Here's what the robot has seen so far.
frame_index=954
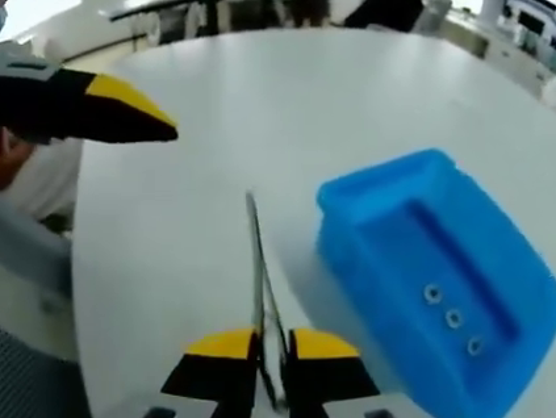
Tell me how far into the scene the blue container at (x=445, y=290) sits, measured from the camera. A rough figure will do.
I'd say 17 centimeters.
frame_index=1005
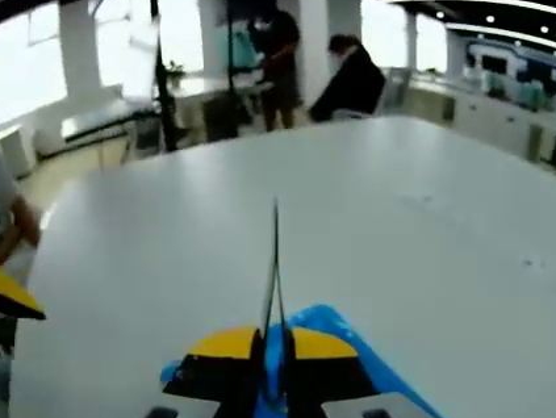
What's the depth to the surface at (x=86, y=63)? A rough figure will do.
About 267 centimeters.
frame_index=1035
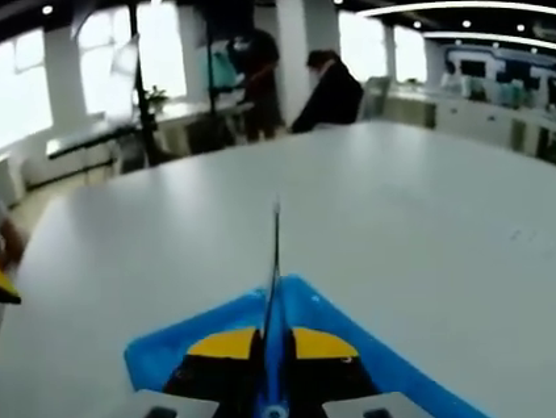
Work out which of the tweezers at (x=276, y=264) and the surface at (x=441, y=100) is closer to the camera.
Looks like the tweezers at (x=276, y=264).
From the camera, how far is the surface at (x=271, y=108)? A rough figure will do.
Somewhere near 249 centimeters.
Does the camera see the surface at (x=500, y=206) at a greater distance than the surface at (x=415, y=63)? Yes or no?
no
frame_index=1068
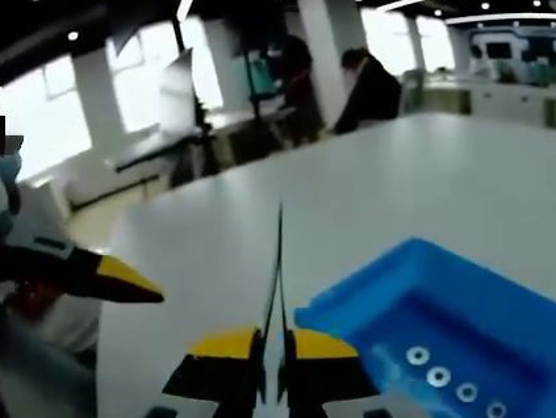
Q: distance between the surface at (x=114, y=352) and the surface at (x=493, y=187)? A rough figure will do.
That's roughly 55 centimeters.
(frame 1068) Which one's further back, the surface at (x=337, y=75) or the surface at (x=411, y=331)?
It's the surface at (x=337, y=75).
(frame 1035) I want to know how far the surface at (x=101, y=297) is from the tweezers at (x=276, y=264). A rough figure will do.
Roughly 19 centimeters.
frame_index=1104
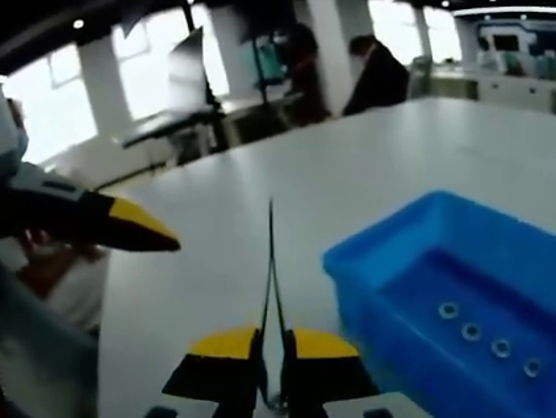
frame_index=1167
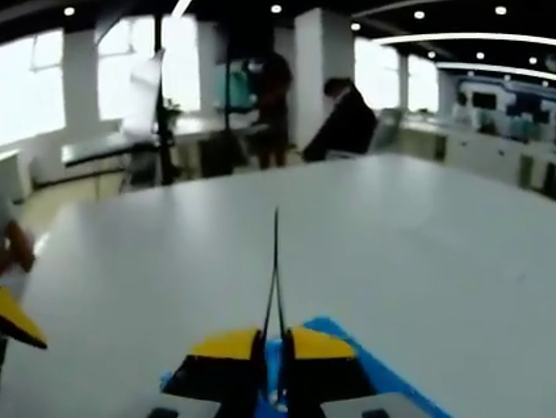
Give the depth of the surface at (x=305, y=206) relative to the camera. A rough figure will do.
54 centimeters or so.
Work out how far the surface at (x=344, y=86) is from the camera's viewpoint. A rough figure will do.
It's about 180 centimeters away.
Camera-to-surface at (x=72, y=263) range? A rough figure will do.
Depth: 32 centimeters.
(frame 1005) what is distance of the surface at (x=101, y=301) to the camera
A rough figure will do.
It's 24 centimeters away.
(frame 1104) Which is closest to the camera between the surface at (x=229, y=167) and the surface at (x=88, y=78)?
Going with the surface at (x=229, y=167).
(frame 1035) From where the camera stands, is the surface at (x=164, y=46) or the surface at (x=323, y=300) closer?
Pretty sure it's the surface at (x=323, y=300).
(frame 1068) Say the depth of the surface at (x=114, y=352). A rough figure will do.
It's 21 centimeters away.
